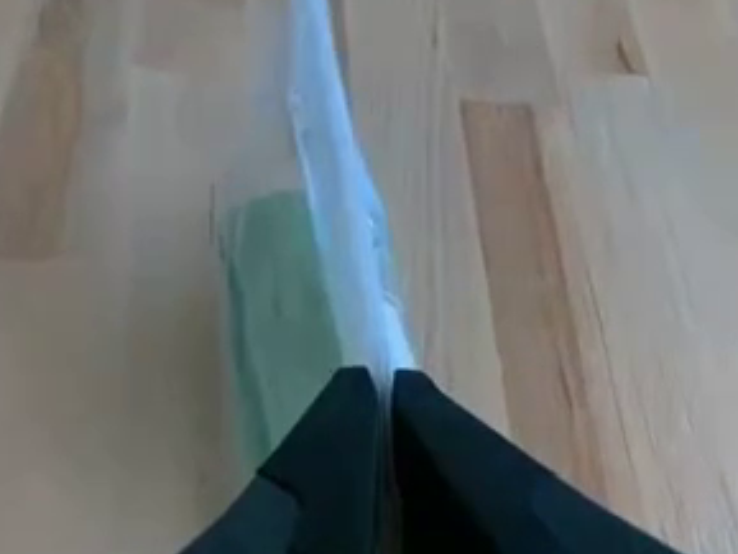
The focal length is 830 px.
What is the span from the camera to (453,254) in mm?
297

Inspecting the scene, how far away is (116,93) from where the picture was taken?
308 mm

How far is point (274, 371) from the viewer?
0.856 feet

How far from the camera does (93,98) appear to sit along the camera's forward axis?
30.5 centimetres

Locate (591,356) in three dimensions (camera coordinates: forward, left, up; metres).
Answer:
(0.285, -0.074, -0.027)

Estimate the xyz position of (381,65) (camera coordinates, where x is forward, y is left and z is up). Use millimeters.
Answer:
(339, -5, 87)

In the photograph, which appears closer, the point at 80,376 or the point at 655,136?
the point at 80,376

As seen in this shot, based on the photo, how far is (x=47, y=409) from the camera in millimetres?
243

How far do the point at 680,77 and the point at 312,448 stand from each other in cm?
33.0

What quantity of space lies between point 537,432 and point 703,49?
0.206 meters

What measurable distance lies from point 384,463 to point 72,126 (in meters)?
0.248

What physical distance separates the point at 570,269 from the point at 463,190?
48 millimetres

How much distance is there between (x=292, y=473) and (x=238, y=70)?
10.70 inches

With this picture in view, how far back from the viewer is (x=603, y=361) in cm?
28.5

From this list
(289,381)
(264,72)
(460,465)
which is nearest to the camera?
(460,465)

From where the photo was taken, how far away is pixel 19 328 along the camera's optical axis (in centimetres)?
25.5

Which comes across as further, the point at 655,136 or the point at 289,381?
the point at 655,136

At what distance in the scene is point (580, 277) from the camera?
0.988 ft

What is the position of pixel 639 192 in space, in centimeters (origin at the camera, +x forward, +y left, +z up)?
(32.6, -10.3, 3.3)

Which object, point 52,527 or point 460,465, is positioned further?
point 52,527

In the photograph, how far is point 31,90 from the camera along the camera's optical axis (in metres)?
0.302

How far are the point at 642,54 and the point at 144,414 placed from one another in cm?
26.1

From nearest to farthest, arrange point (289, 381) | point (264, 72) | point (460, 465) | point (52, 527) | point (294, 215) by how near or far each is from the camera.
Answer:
point (460, 465) → point (52, 527) → point (289, 381) → point (294, 215) → point (264, 72)
